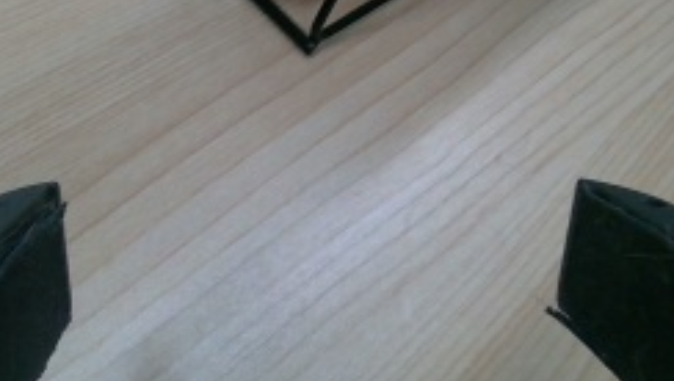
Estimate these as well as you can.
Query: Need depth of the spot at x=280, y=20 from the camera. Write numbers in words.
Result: Nineteen centimetres.
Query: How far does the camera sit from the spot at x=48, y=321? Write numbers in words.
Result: Nine centimetres.
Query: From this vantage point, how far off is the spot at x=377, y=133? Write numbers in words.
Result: Eighteen centimetres.
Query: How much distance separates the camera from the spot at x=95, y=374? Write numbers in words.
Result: Fourteen centimetres.
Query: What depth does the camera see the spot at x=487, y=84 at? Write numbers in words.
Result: Nineteen centimetres.
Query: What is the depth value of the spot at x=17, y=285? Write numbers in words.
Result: Eight centimetres.
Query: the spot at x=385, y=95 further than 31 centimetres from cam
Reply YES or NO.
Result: NO.
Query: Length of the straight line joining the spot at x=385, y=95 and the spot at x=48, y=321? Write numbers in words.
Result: Twelve centimetres.
